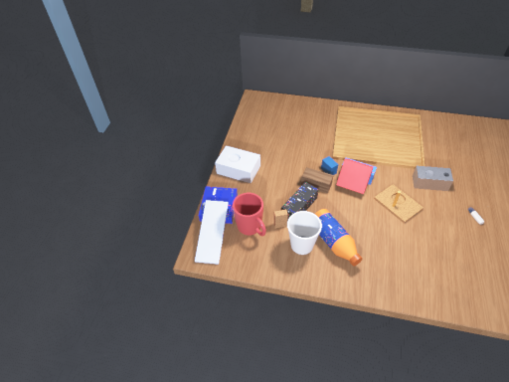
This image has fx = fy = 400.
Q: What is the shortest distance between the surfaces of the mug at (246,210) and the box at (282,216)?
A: 1.1 in
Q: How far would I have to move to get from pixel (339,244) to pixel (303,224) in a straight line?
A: 4.1 in
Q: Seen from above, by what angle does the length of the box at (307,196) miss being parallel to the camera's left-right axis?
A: 51 degrees
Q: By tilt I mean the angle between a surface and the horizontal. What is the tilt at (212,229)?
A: 12 degrees
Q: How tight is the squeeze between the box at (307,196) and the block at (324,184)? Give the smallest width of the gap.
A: 0.6 in
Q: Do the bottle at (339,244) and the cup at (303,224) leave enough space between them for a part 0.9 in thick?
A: no
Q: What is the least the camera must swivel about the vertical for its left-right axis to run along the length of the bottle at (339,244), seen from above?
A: 60 degrees
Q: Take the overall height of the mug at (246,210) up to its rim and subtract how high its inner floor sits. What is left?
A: 3.5 in
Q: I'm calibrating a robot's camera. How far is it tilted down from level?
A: 50 degrees
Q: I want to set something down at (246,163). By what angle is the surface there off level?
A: 1 degree
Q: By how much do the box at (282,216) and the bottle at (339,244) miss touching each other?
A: 2.3 in
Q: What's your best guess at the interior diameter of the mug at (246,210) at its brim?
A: 2.7 in
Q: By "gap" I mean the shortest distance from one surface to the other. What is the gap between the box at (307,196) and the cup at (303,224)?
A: 1.3 in
